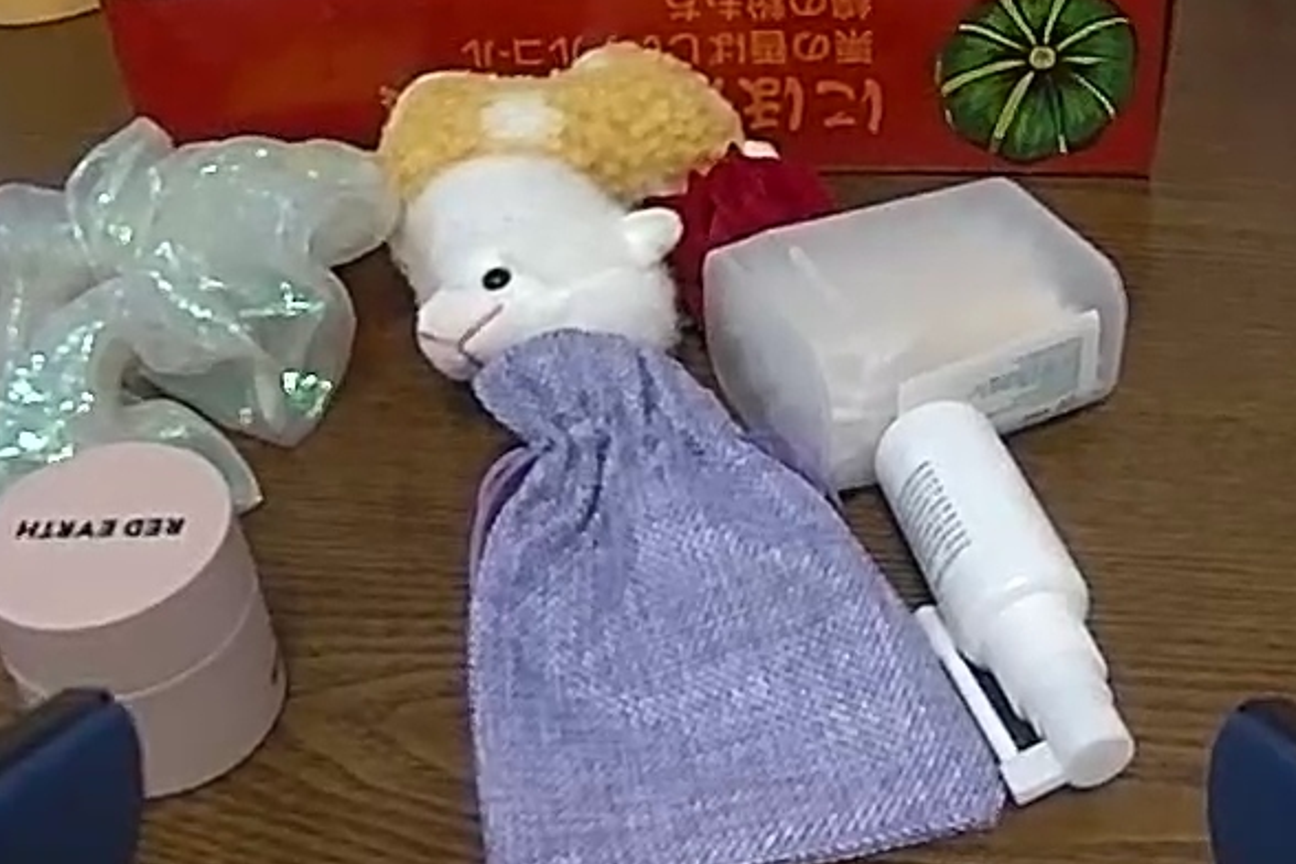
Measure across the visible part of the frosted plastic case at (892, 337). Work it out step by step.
Real span ≈ 9.9 cm
Opposite edges: (719, 385), (1119, 276)
Span in the image = √((1119 - 719)² + (385 - 276)²) = 415 px
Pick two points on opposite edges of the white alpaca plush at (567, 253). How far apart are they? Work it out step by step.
Real span ≈ 6.8 cm
Opposite edges: (407, 278), (679, 237)
Span in the image = √((679 - 407)² + (278 - 237)²) = 275 px
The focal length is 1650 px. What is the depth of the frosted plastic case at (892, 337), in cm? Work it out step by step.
Distance from the camera = focal length × real span / span in the image = 1650 × 9.9 / 415 = 39.4 cm
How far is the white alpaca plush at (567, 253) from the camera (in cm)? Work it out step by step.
Distance from the camera = focal length × real span / span in the image = 1650 × 6.8 / 275 = 40.8 cm
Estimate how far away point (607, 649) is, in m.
0.33
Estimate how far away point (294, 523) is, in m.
0.39
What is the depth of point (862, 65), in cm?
47.8
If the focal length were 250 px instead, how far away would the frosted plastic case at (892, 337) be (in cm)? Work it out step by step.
Distance from the camera = focal length × real span / span in the image = 250 × 9.9 / 415 = 6.0 cm
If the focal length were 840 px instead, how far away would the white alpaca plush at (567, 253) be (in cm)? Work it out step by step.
Distance from the camera = focal length × real span / span in the image = 840 × 6.8 / 275 = 20.8 cm
